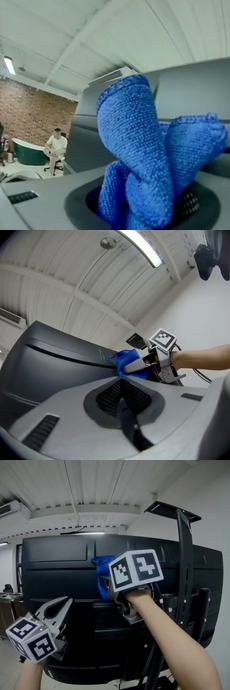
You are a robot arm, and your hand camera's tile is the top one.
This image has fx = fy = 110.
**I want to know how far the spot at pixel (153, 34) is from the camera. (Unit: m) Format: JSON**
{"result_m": 1.263}

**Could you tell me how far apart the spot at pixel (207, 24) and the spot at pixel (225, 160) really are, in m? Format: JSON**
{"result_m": 1.618}

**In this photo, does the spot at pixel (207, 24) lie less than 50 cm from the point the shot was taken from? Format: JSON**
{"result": false}

